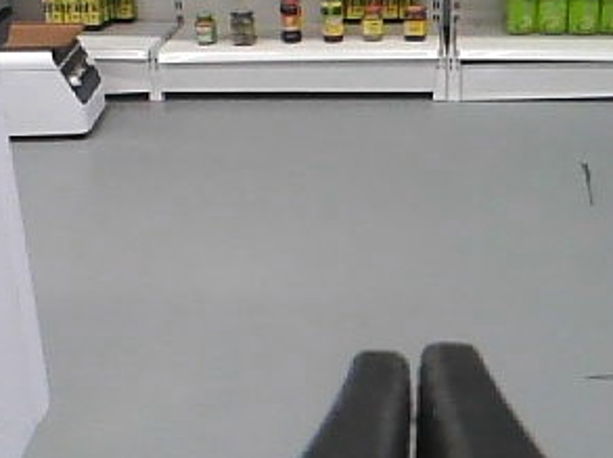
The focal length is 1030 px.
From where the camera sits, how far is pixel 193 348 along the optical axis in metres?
1.970

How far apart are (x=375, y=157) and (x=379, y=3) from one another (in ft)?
2.650

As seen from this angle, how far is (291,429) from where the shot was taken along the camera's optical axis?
172.3cm

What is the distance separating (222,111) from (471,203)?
1026 mm

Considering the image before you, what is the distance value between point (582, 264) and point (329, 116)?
1.164 m

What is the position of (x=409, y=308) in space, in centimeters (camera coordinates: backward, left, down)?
(-206.0, -20.4, 15.9)

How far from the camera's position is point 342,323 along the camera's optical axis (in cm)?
202.2

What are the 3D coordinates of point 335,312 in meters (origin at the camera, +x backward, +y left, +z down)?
(-2.058, -0.058, 0.165)

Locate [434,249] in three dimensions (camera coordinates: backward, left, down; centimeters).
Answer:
(-229.4, -28.4, 4.8)

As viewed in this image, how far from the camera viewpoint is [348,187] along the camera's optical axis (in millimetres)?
2633

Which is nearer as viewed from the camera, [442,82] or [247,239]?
[247,239]

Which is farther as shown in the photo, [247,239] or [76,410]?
[247,239]

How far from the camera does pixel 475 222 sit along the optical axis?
2413mm

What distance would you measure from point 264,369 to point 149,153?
3.894 ft

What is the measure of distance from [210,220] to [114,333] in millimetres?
525

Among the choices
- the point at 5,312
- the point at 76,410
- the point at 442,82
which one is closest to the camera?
the point at 5,312

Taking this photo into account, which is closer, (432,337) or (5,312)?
(5,312)

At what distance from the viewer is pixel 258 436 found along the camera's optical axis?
5.613ft

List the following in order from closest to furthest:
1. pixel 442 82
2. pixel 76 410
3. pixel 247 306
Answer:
pixel 76 410 < pixel 247 306 < pixel 442 82

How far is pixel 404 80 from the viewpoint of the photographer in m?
3.251

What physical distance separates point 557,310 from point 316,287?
19.41 inches

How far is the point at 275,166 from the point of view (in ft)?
9.167

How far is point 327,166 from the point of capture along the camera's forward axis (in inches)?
109.36
